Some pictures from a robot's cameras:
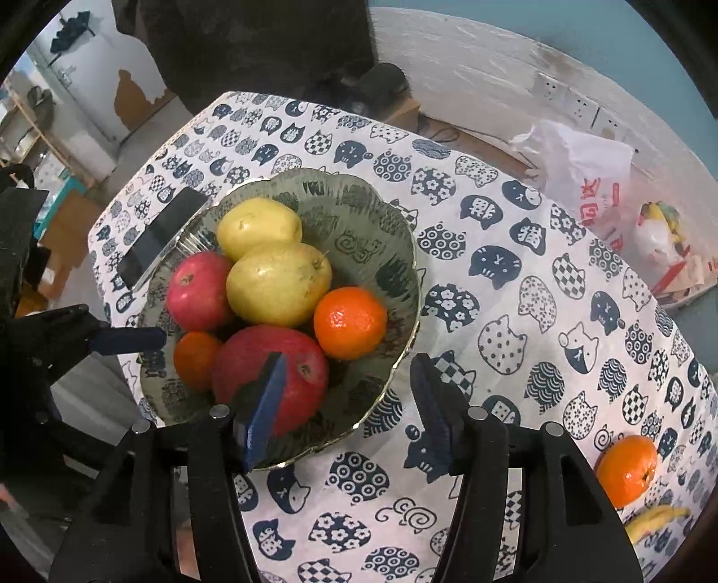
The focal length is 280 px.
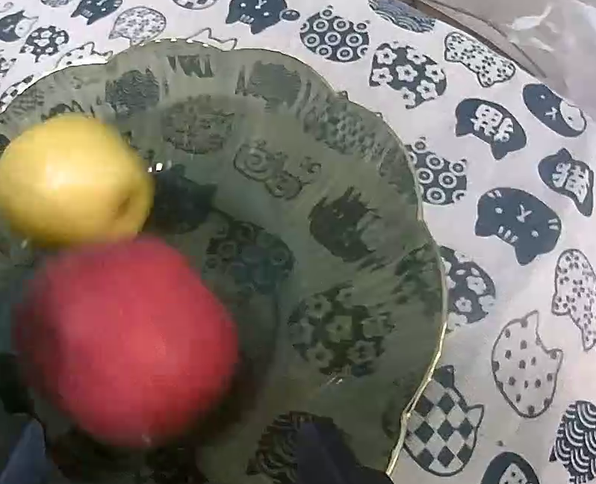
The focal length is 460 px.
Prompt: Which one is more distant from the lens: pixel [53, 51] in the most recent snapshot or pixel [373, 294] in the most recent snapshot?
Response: Pixel [53, 51] in the most recent snapshot

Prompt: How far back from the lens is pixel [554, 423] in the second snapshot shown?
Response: 165 millimeters

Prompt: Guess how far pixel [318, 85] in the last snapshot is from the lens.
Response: 193 millimeters

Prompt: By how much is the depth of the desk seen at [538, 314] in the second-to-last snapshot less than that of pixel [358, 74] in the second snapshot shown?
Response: 70 millimeters

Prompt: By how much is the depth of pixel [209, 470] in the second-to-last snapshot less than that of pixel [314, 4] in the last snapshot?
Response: 203 millimeters

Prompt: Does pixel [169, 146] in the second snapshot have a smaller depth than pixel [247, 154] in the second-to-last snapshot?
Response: Yes

